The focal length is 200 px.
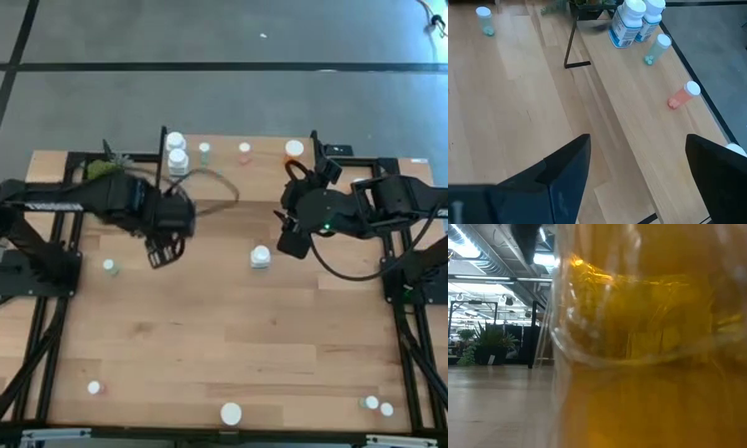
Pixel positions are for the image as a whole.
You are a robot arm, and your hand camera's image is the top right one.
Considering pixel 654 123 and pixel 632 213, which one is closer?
pixel 654 123

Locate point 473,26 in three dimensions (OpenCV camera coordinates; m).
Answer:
(-0.293, -0.205, 0.497)

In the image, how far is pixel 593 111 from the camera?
48.5 centimetres

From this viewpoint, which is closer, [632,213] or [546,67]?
[632,213]

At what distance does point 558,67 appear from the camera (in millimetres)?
511

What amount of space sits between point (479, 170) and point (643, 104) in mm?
316

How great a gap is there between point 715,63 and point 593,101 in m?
2.165

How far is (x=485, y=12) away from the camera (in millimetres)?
444

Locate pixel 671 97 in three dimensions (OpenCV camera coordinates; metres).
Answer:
(0.141, -0.029, 0.370)

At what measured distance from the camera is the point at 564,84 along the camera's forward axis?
496mm

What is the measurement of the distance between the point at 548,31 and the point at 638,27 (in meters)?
0.294

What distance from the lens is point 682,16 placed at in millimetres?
2331

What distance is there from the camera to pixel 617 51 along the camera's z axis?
383 mm

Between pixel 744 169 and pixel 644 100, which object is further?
pixel 644 100

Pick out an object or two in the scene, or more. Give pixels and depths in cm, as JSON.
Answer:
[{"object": "pale green bottle", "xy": [657, 48], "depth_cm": 34.8}, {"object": "pink-red bottle", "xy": [684, 95], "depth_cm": 32.3}]

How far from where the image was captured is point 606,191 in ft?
1.363

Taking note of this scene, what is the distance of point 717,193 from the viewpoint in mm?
74

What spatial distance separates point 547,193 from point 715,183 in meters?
0.063
